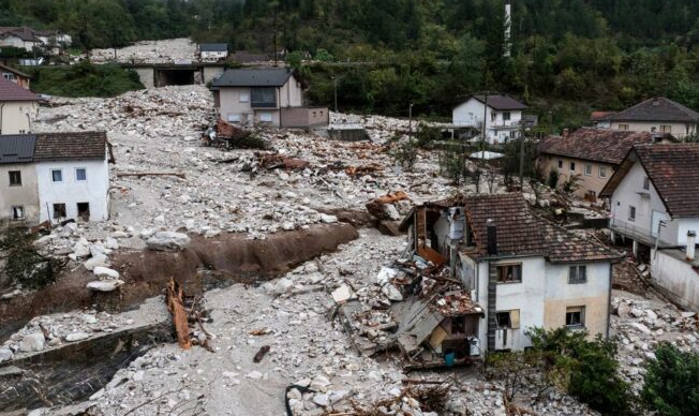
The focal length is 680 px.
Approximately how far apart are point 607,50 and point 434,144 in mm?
39236

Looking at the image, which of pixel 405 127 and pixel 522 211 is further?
pixel 405 127

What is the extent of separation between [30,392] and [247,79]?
35.0 meters

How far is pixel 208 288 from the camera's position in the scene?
24919 mm

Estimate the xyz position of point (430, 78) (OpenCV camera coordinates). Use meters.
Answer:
(8.78, -13.99, 73.31)

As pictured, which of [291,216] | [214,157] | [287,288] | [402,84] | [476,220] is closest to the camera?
[476,220]

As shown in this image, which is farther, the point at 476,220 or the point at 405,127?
the point at 405,127

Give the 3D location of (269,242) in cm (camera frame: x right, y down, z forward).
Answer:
(-321, 141, 2747)

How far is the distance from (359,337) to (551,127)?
143ft

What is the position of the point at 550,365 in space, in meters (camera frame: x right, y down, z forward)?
(5.37, 4.20, 17.79)

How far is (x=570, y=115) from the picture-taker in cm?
6681

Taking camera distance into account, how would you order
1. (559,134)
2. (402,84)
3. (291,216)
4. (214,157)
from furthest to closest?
(402,84) > (559,134) > (214,157) > (291,216)

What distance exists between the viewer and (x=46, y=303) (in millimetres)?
22615

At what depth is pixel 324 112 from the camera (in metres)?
53.7

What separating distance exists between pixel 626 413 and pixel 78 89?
60.7 meters

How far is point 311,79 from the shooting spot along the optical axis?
7312 centimetres

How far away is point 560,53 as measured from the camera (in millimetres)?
77685

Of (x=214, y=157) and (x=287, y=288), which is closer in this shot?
(x=287, y=288)

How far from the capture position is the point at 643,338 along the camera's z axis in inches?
835

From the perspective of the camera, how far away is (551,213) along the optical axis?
34.1 metres

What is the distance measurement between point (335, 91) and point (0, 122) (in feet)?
104

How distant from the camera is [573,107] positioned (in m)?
69.6

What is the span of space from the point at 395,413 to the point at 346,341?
4188mm
